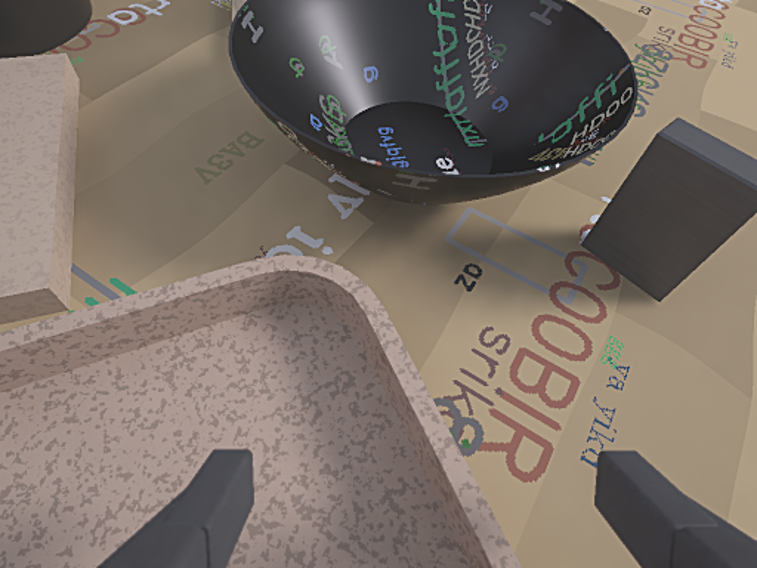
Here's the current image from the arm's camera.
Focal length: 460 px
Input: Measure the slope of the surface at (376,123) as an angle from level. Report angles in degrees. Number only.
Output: 0
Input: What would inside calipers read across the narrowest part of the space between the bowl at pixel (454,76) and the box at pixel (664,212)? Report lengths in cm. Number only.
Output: 1
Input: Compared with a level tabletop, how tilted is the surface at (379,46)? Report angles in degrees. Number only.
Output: 49
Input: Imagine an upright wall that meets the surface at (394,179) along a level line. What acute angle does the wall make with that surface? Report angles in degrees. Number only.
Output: 29
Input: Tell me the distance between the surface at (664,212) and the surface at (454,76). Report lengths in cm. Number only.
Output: 12
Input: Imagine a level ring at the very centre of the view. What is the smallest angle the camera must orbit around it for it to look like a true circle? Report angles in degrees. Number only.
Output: 35
